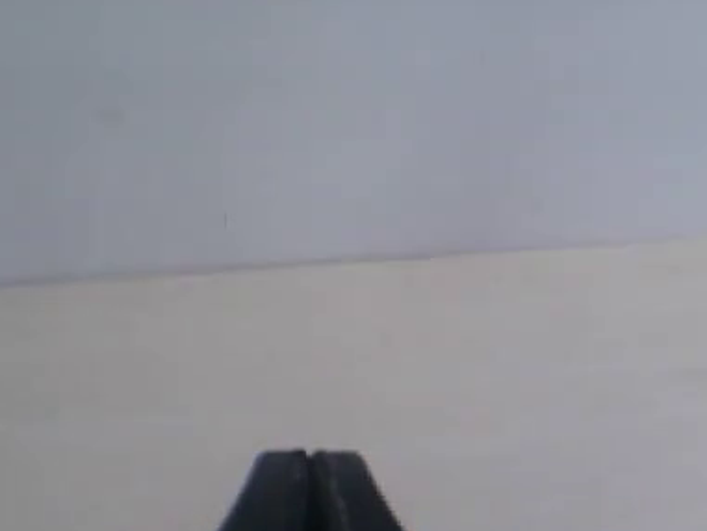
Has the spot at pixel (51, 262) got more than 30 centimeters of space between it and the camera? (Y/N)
Y.
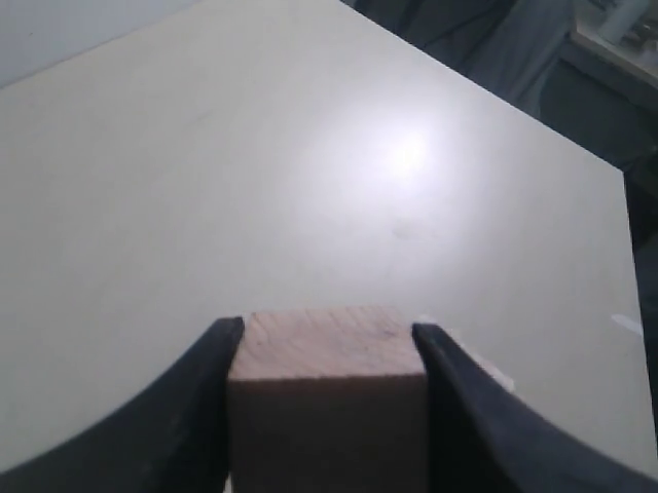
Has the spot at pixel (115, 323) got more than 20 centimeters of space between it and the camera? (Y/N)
Y.
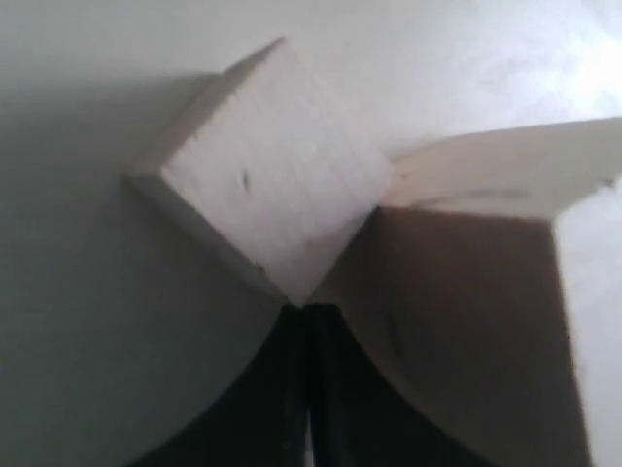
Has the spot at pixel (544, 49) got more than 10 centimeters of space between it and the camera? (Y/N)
Y.
